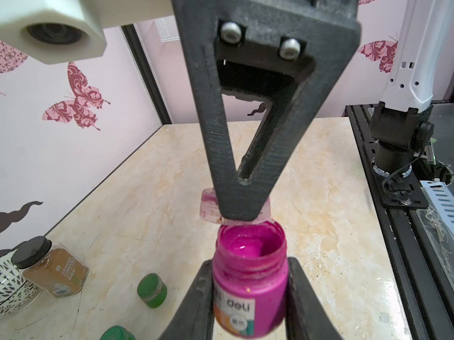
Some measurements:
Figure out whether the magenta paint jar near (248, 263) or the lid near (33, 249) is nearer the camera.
The magenta paint jar.

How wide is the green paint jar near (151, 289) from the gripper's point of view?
~4.6 centimeters.

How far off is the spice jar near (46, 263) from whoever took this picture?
~30.9 centimeters.

